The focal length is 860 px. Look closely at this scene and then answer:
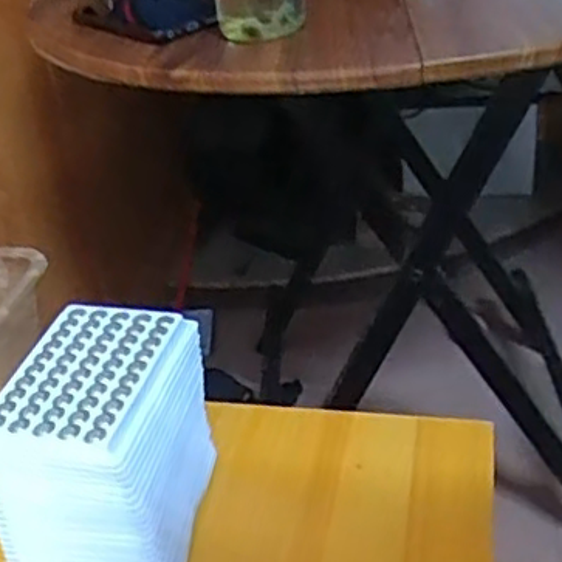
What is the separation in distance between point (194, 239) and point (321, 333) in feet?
0.94

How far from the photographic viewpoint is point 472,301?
62.74 inches

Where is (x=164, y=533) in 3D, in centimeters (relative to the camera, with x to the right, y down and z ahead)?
(-6.7, 14.4, 49.5)

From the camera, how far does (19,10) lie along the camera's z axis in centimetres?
99.7

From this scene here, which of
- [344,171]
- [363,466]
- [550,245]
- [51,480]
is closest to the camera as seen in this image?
[51,480]

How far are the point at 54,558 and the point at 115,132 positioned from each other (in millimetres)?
1037

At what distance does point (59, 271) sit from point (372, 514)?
2.337ft

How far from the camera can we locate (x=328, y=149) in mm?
1456

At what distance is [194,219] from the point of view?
5.129 feet

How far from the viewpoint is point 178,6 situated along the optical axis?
792 millimetres

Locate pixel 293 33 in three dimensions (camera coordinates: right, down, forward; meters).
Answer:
(0.010, -0.194, 0.665)

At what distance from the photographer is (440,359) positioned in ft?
4.79

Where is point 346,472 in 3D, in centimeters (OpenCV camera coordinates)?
(4.3, 12.9, 59.0)

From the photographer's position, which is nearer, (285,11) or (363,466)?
(363,466)

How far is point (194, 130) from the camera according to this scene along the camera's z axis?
145.5cm

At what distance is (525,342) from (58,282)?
2.621ft

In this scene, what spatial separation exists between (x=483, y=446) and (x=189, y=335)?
0.21 m

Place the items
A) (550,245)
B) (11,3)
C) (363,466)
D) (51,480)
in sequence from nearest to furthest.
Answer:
(51,480) → (363,466) → (11,3) → (550,245)

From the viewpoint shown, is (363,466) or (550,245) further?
(550,245)

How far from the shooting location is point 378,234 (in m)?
1.64

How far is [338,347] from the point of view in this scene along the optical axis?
155.2 cm

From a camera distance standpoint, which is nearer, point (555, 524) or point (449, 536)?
point (449, 536)

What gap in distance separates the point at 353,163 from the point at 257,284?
0.920 feet
